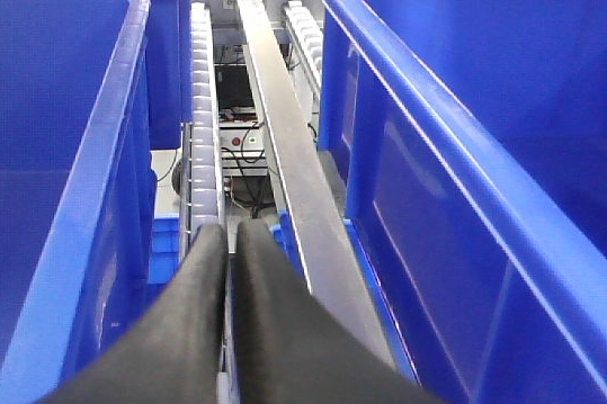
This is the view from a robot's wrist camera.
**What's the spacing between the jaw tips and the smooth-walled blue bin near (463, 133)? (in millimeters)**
About 136 mm straight-line.

